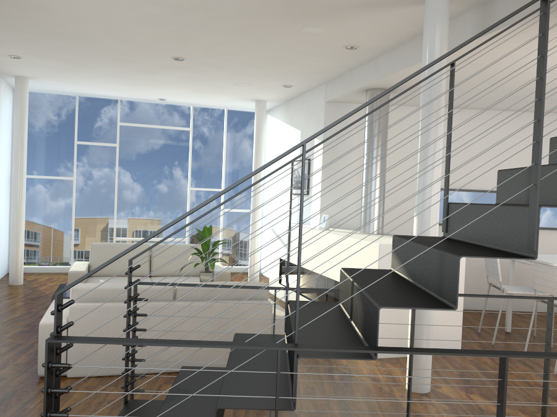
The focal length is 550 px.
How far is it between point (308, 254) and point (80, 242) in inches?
147

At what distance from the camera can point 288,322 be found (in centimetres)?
243

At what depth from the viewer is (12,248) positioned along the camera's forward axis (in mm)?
6374

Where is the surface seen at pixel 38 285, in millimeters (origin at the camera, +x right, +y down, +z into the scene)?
(-2805, 898, 6462)

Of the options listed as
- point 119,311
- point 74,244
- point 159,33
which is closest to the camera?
point 119,311

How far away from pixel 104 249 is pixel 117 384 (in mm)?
2948

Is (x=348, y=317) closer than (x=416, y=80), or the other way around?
(x=348, y=317)

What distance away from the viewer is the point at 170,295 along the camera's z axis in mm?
3570

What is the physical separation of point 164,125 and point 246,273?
2.45 m

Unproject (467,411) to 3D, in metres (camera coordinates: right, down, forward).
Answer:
(1.06, 1.14, 3.04)

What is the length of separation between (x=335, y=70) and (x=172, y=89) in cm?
228

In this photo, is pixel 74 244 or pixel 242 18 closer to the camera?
pixel 242 18

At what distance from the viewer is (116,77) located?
242 inches

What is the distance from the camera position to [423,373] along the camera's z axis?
10.8 ft

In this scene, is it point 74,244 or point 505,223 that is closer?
point 505,223

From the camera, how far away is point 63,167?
7.48 meters

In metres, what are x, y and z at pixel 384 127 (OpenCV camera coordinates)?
(0.98, -0.75, 5.09)

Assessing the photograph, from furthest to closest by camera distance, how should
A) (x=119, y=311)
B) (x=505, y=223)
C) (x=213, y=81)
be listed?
(x=213, y=81)
(x=119, y=311)
(x=505, y=223)

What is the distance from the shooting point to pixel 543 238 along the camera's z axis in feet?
19.7

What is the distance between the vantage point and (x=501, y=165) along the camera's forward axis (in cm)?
598

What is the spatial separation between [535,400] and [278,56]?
3.37 meters

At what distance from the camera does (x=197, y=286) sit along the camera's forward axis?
2.67 meters

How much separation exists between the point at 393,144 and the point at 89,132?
4.18 meters
